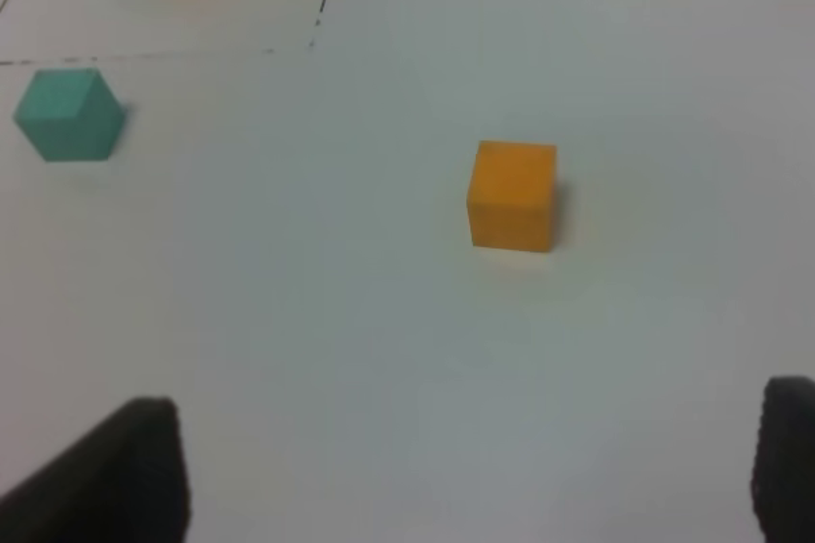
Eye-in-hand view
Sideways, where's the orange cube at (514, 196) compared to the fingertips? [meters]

Right: 0.044 m.

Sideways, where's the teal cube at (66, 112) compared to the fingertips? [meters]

Left: 0.201 m.

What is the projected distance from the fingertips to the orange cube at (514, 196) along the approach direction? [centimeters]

26.7 cm.

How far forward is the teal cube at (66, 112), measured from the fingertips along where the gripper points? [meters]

0.366 m.

